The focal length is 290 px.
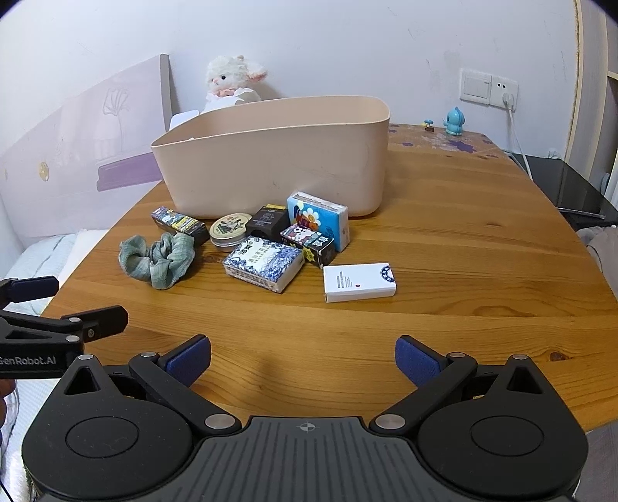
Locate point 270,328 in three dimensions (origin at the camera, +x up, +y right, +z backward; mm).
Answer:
(-45, -32, -231)

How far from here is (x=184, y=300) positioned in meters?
0.265

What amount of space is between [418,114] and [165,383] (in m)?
0.781

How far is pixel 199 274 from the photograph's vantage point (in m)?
0.291

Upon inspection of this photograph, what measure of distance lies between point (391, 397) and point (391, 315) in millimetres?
73

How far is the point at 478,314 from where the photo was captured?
8.53 inches

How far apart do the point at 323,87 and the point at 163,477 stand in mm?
780

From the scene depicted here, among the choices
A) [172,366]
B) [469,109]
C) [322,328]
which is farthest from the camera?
[469,109]

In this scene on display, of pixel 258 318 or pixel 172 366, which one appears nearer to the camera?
pixel 172 366

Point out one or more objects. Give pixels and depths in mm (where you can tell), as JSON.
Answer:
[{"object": "dark side table", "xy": [572, 185]}, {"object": "blue tissue pack", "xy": [321, 220], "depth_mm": 278}, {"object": "small black box", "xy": [269, 222], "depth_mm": 290}, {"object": "beige plastic bin", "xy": [278, 158], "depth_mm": 280}, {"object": "blue figurine", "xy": [454, 122], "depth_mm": 561}, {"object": "green checked scrunchie", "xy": [158, 259], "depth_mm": 292}]

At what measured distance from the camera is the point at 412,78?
0.563 meters

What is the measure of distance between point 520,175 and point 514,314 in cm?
37.4

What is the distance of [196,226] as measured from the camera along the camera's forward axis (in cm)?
31.9

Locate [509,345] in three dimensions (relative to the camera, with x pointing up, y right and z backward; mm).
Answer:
(-59, 164, -190)

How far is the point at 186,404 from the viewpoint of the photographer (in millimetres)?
63

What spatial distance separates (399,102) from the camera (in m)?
0.617

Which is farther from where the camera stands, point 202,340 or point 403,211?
point 403,211

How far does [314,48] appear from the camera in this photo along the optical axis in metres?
0.552
